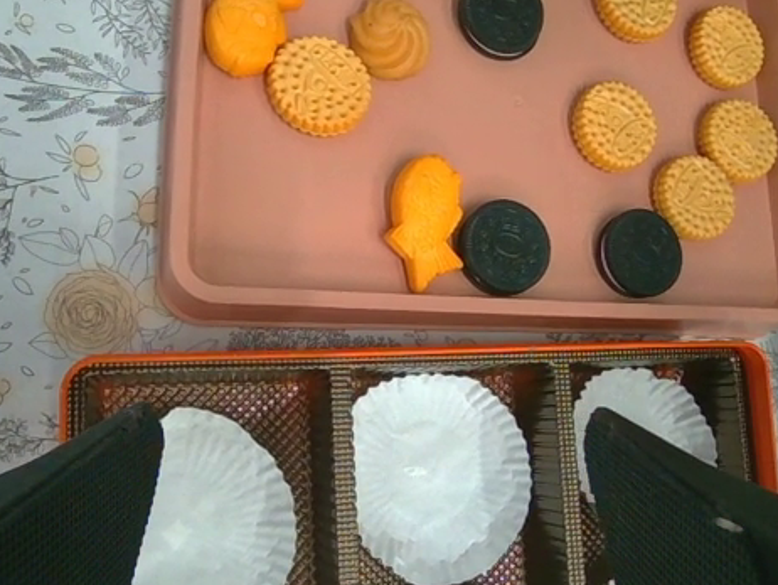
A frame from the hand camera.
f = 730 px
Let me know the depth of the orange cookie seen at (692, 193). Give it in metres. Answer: It's about 0.389 metres away.
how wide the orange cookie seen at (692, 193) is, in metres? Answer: I'd say 0.048 metres.
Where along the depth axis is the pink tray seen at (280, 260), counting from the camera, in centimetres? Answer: 32.8 centimetres, roughly.
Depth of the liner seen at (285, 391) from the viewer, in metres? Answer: Around 0.328 metres.
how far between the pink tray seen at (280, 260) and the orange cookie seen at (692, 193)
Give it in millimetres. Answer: Just about 226 millimetres.
